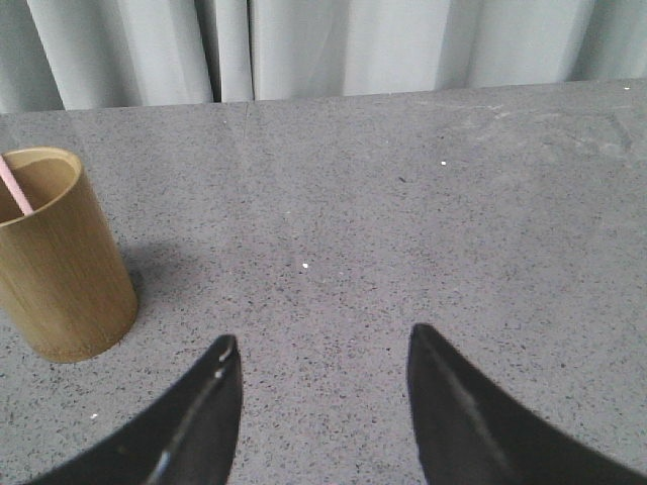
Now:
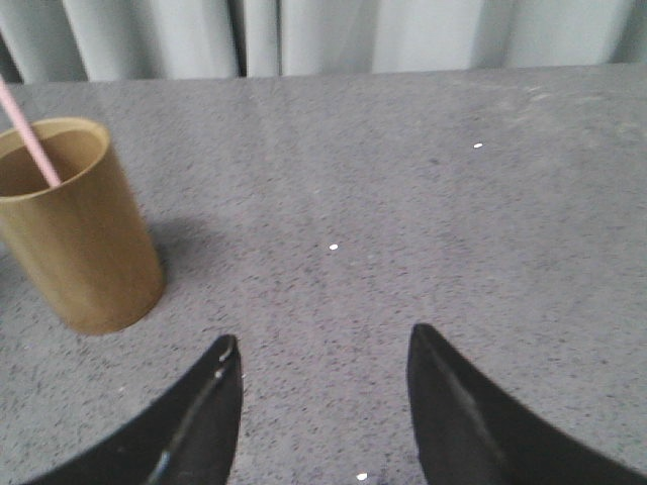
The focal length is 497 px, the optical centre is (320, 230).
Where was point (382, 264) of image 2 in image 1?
[352, 280]
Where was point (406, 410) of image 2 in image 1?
[376, 422]
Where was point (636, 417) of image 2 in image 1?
[594, 419]
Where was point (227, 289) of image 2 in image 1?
[201, 310]
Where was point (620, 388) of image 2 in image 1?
[579, 392]
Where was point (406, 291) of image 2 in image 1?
[376, 306]
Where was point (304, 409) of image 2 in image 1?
[277, 426]
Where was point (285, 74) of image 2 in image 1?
[258, 98]
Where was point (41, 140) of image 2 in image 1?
[15, 170]
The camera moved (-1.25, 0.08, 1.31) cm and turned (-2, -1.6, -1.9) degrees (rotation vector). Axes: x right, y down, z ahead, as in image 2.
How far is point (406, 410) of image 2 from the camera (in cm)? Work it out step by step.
Match in image 1: (376, 422)
Lens distortion: small
Corrected for the turn = (376, 422) rotated by (2, 1.6, 1.9) degrees = (383, 405)
Disparity in x = 383 - 406 = -23 px
Pixels from centre = 383 - 320 = 63 px
Depth = (focal length × move right - pixels from centre × move ahead) / disparity = (497 × (-1.25) - 63 × 1.31) / (-23) = (-621.25 - 82.53) / (-23) = -703.78 / (-23) = 30.6 cm
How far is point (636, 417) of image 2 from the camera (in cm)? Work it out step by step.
Match in image 1: (594, 419)
Lens distortion: small
Corrected for the turn = (594, 419) rotated by (2, 1.6, 1.9) degrees = (602, 411)
Disparity in x = 602 - 636 = -34 px
Pixels from centre = 602 - 320 = 282 px
Depth = (focal length × move right - pixels from centre × move ahead) / disparity = (497 × (-1.25) - 282 × 1.31) / (-34) = (-621.25 - 369.42) / (-34) = -990.67 / (-34) = 29.1 cm
